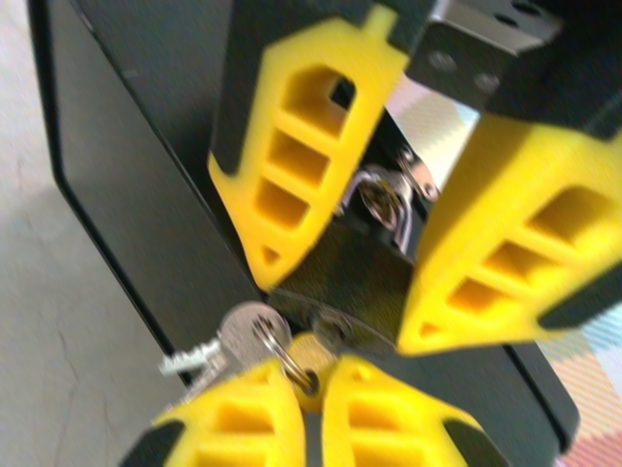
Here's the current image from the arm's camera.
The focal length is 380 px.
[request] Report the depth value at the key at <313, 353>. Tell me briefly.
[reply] About 8.5 cm from the camera.
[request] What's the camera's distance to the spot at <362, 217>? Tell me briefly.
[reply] 11.7 cm.
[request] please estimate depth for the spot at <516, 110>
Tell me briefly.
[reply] It's roughly 6.7 cm from the lens.
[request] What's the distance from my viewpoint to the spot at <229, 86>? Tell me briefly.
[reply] Around 5.7 cm.
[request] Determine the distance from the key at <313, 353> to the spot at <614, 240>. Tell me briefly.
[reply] Around 5.8 cm.
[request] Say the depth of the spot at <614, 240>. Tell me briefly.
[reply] Its depth is about 5.4 cm.
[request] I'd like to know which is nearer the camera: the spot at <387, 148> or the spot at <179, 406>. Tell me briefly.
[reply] That would be the spot at <179, 406>.
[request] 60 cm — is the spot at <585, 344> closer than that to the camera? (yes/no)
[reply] Yes.
